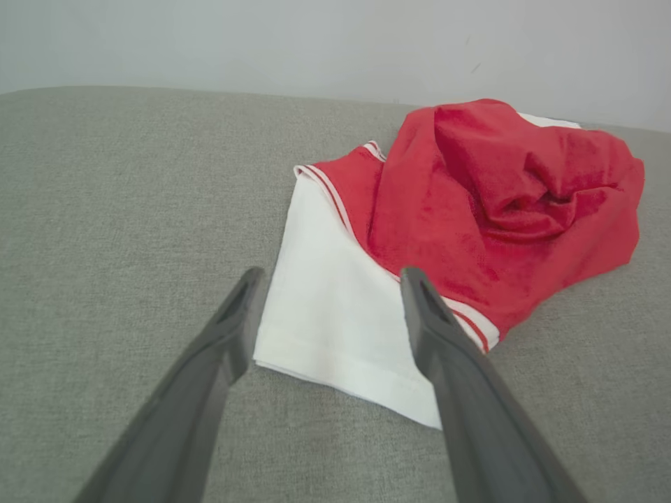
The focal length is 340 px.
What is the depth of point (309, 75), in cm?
51.8
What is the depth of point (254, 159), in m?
0.28
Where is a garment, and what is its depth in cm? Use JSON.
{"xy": [495, 203], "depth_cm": 22.8}
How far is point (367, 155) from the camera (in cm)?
26.8
